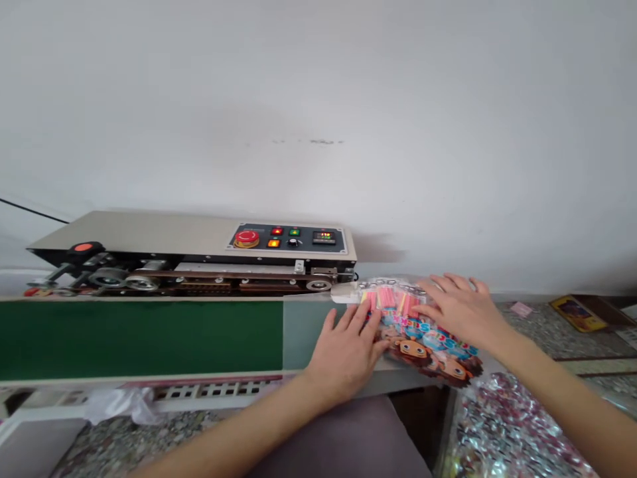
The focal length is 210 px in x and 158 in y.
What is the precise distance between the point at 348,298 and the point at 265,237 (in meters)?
0.233

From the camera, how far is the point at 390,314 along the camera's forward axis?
0.350 meters

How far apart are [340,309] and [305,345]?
0.302 ft

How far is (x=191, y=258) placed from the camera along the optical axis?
0.401 metres

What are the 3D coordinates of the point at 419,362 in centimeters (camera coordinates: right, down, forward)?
(14.0, 22.8, 27.7)

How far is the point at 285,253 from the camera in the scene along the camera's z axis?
1.294 ft

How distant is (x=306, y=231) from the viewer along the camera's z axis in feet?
1.500

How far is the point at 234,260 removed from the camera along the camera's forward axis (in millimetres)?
394

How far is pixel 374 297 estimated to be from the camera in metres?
0.377

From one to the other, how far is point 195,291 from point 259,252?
0.541 feet

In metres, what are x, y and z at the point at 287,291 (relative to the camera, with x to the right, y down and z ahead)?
(-0.059, 0.136, 0.413)

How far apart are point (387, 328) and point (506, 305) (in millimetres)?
1141

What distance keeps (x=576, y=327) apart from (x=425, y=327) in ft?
4.471

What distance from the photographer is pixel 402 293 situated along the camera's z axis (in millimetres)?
372

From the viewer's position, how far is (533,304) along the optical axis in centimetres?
106.8

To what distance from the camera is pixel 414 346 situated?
0.996ft

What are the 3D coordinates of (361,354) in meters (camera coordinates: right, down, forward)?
(0.057, 0.203, 0.269)
